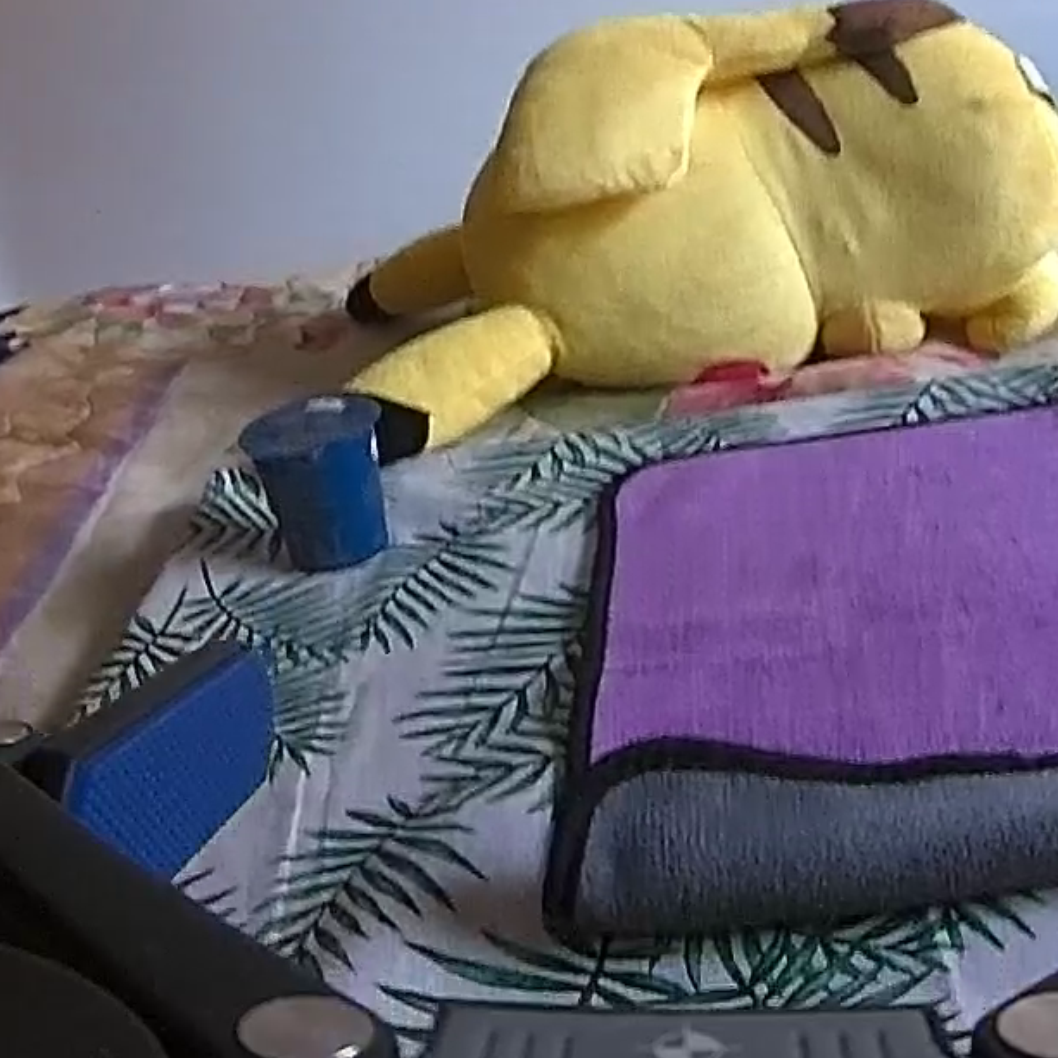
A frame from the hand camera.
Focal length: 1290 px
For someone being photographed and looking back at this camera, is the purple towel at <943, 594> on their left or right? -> left
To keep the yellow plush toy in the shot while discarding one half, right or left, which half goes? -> left
